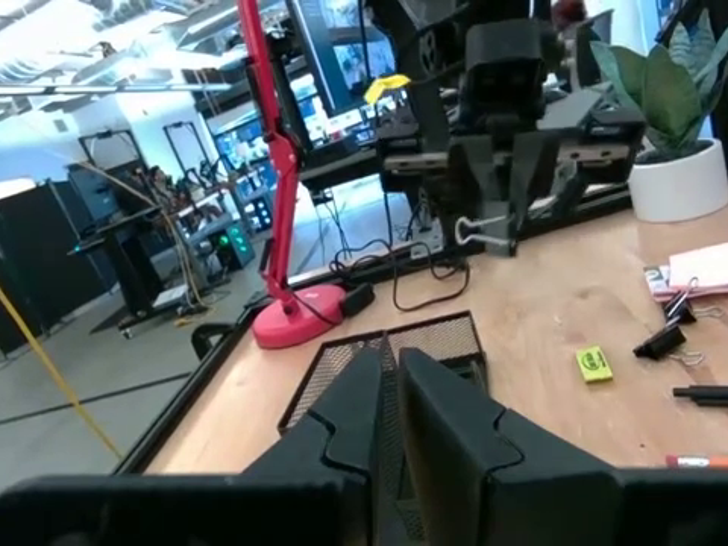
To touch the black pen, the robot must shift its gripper 227 millimeters to the right, 121 millimeters down and 172 millimeters forward.
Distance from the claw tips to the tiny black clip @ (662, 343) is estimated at 352 millimeters.
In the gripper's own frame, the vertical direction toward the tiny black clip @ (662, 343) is down.
